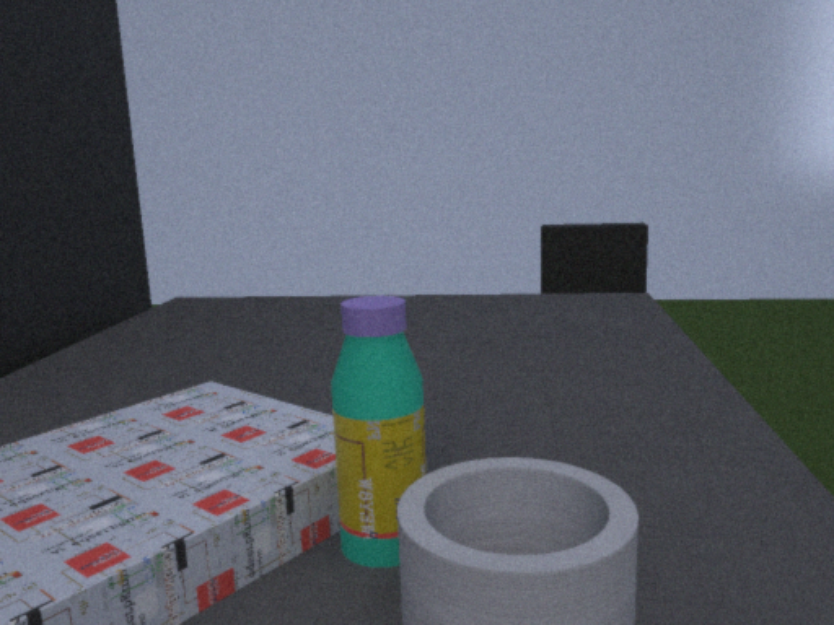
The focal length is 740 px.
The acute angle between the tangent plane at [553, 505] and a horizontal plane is 90°.
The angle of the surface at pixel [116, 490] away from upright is 90°.
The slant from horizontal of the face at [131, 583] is 90°.
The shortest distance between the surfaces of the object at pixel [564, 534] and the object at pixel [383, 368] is 1.1 centimeters.
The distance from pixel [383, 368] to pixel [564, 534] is 11.3 centimeters.
